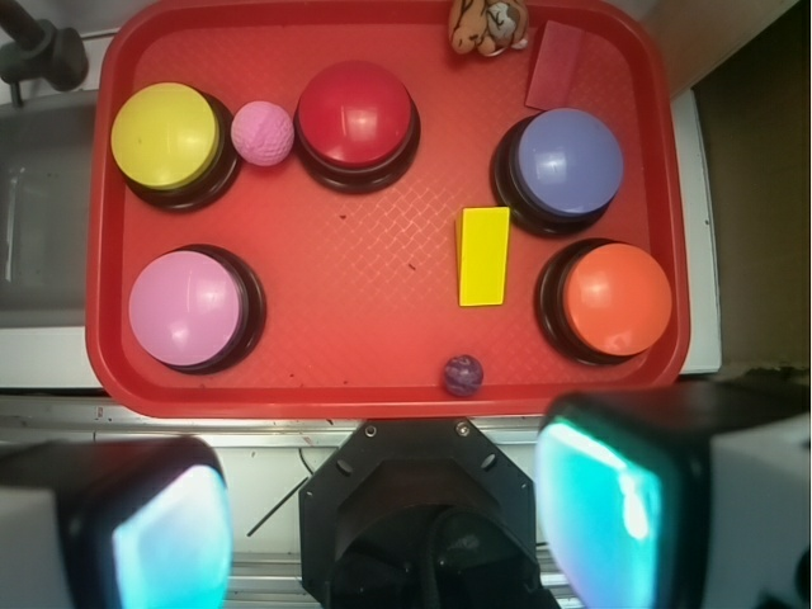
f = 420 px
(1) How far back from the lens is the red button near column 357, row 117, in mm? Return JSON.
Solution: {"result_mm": 256}
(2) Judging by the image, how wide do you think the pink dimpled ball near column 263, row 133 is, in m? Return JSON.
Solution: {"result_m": 0.039}
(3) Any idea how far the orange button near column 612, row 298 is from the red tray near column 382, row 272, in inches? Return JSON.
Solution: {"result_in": 5.8}
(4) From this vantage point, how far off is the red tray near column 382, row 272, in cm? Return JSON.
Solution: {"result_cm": 28.9}
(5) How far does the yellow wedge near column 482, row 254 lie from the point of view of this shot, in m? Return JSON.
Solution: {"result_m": 0.276}
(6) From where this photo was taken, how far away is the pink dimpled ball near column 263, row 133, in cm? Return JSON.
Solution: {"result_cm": 25.9}
